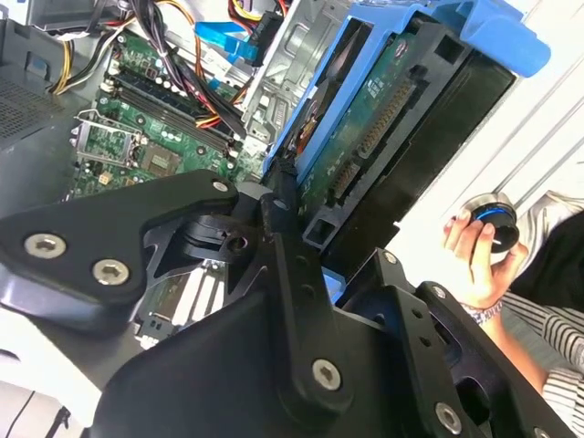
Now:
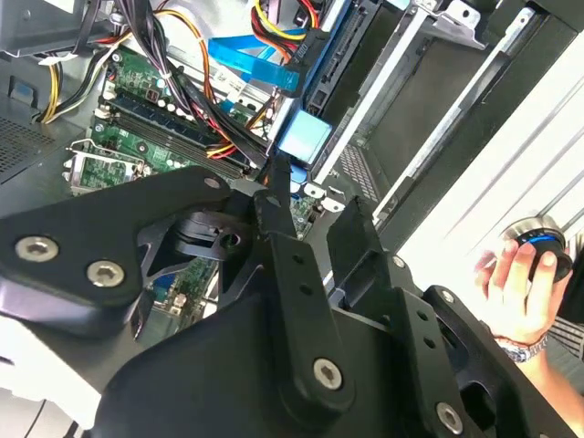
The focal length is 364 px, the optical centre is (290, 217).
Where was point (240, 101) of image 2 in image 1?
[227, 82]
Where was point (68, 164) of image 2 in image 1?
[75, 131]
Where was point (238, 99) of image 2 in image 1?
[225, 80]
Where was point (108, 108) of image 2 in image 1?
[112, 82]
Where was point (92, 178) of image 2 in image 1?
[95, 146]
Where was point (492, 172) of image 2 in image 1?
hidden
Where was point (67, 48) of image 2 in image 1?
[81, 27]
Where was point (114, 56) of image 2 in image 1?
[119, 37]
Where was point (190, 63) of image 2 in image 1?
[184, 46]
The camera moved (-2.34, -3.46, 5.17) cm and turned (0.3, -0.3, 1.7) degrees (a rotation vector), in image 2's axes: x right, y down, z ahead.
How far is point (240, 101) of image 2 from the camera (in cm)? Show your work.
Same point in image 1: (227, 82)
Lens distortion: small
Without the rotation = (227, 82) rotated by (-0.3, 0.3, -1.7) degrees = (225, 86)
Shift in x = 225 - 240 = -15 px
Pixels from centre = 225 - 290 = -65 px
Depth = (focal length * move right - pixels from centre * move ahead) / shift = (364 * (-2.34) - (-65) * 5.17) / (-15) = (-851.76 - (-336.05)) / (-15) = -515.71 / (-15) = 34.4 cm
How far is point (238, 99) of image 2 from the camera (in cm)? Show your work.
Same point in image 1: (225, 80)
Lens distortion: small
Without the rotation = (225, 80) rotated by (-0.3, 0.3, -1.7) degrees = (223, 84)
Shift in x = 223 - 238 = -15 px
Pixels from centre = 223 - 290 = -67 px
Depth = (focal length * move right - pixels from centre * move ahead) / shift = (364 * (-2.34) - (-67) * 5.17) / (-15) = (-851.76 - (-346.39)) / (-15) = -505.37 / (-15) = 33.7 cm
